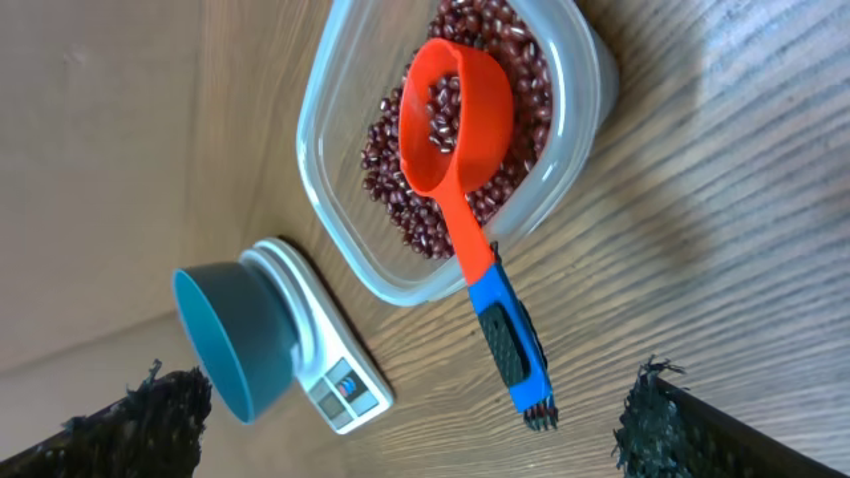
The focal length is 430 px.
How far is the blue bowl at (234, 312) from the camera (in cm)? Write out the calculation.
Physical size ≈ 13.9 cm
Edges: (208, 264), (277, 398)
Size in pixels = √((277 - 208)² + (398 - 264)²) = 151 px
Depth = focal length × physical size / size in pixels = 430 × 13.9 / 151 = 39.6 cm
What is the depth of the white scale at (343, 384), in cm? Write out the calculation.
Physical size ≈ 21.2 cm
Edges: (253, 245), (367, 421)
Size in pixels = √((367 - 253)² + (421 - 245)²) = 210 px
Depth = focal length × physical size / size in pixels = 430 × 21.2 / 210 = 43.4 cm
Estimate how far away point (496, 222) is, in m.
0.150
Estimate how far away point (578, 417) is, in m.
0.250
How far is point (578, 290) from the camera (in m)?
0.222
